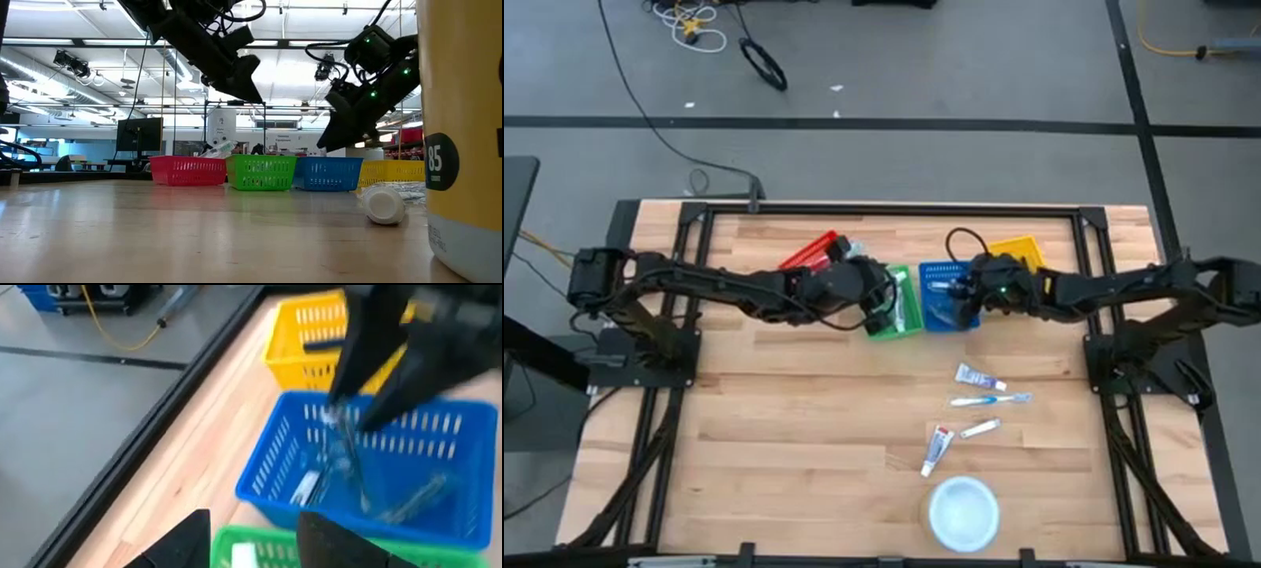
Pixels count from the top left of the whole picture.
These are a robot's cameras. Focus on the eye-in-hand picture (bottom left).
What's the approach-axis offset to the blue basket at x=472, y=429 from the fingertips?
About 14.9 cm.
quick check: the blue basket at x=472, y=429 left or right of the tool tip
Right.
